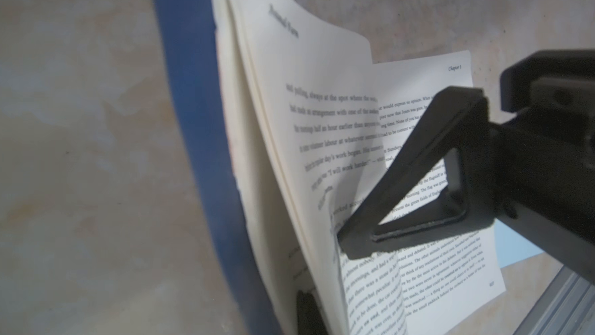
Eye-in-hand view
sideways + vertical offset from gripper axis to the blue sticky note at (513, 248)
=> 0.235 m right and 0.089 m down.
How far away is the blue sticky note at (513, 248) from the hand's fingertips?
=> About 0.272 m.
